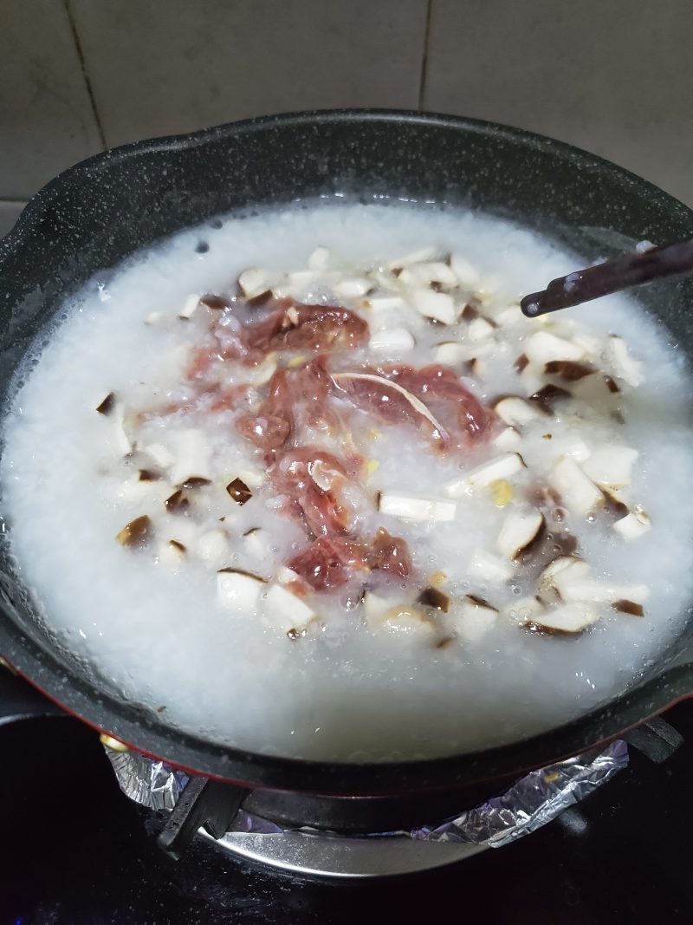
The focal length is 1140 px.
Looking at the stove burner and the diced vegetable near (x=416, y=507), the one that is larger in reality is the stove burner.
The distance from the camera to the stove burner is 46 cm.
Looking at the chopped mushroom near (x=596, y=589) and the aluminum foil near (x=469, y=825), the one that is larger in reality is the aluminum foil.
